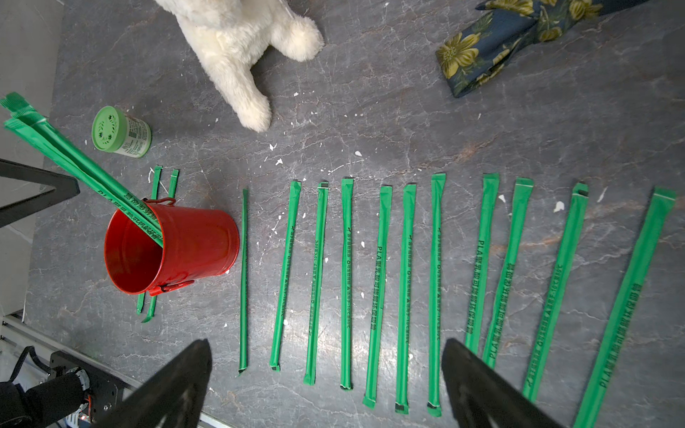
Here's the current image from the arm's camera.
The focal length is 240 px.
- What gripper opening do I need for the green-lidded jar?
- Approx. 58 millimeters
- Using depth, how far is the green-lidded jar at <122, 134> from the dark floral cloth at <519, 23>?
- Approx. 526 millimeters
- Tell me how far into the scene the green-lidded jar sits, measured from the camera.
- Approx. 375 millimeters
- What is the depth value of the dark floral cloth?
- Approx. 224 millimeters
